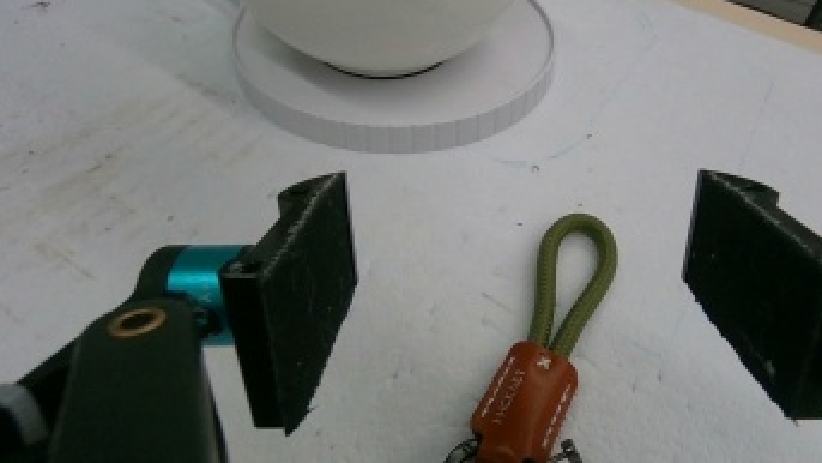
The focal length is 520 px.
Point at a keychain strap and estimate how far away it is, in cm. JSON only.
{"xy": [583, 224], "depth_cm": 20.6}
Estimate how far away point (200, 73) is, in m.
0.259
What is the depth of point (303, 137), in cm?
23.4
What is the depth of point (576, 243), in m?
0.206
